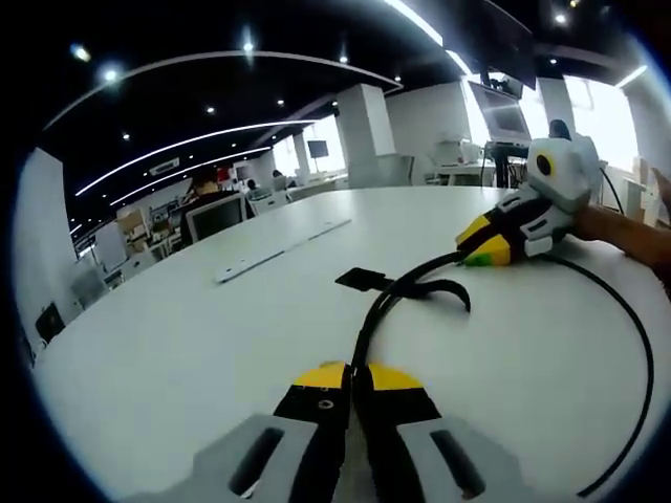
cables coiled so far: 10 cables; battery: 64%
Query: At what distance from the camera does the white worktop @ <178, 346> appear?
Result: 16.2 cm
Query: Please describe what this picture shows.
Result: In an open office with a black ceiling and strip lights, two grippers with yellow tips handle a black cable over a large white table, while people sit at desks in the background.
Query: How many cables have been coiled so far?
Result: 10 cables
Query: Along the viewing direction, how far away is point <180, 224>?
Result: 110.1 cm
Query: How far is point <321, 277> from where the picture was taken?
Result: 25.2 cm
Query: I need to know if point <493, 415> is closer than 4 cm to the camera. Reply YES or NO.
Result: NO
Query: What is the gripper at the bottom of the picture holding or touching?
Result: It is holding a black cable between its yellow-tipped jaws.
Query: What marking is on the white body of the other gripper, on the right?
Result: A yellow ring around a dark centre
